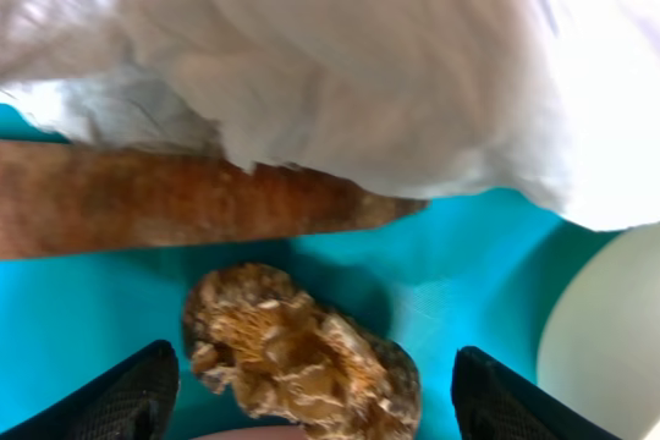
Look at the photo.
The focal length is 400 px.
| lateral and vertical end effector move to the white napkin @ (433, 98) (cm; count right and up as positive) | 1.7, 6.4 |
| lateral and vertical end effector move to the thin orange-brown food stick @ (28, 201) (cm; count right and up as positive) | -5.7, 4.1 |
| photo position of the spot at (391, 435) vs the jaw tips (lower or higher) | lower |
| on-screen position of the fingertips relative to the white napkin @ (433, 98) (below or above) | below |
